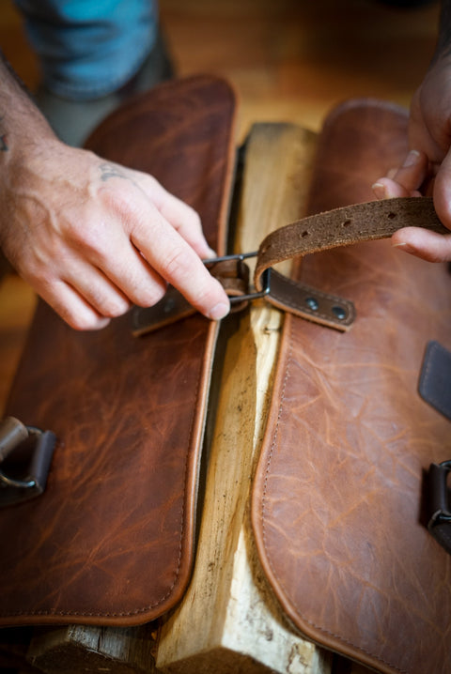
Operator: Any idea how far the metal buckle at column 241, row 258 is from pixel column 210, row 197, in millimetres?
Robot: 77 millimetres.
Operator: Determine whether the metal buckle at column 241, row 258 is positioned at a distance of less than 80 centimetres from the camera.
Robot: Yes.
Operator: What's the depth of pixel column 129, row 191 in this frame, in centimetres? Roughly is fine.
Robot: 43 centimetres.
